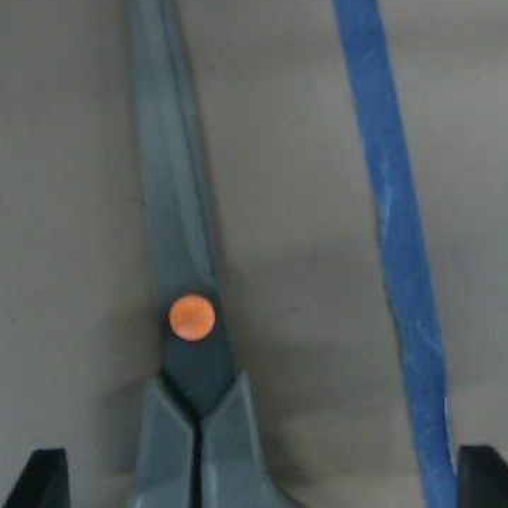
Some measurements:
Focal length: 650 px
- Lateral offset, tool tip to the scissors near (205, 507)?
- left: 13 mm
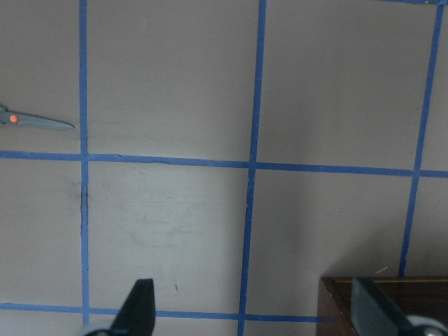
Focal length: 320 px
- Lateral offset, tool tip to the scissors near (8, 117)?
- left: 316 mm
